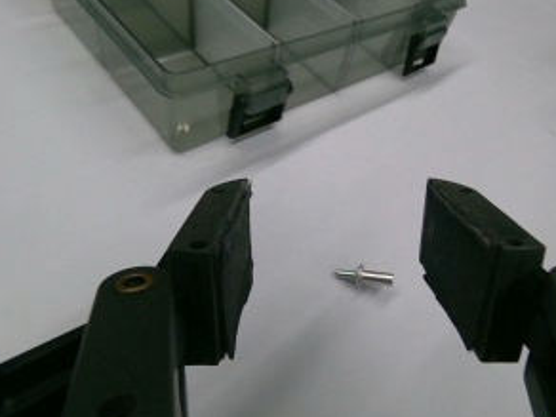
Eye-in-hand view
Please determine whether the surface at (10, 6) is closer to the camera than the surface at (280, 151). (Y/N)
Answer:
N.
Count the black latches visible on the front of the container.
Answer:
Two latches.
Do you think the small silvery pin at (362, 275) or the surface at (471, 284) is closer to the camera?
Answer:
The surface at (471, 284).
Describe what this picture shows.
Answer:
A black two-jawed gripper is open around a small silvery metal part lying on a white surface, with a translucent grey-green compartment box behind it.
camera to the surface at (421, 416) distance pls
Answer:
Approximately 12.8 centimeters.
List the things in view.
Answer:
A black gripper, a small metal pin, a translucent divided box with black latches, and a white surface.
